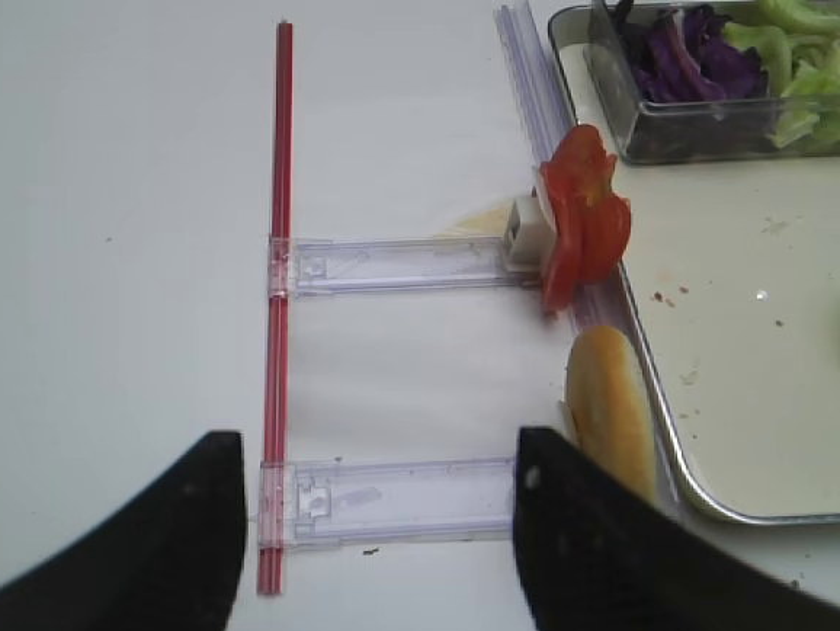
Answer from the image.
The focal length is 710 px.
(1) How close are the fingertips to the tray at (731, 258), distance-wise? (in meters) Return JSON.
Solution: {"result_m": 0.355}
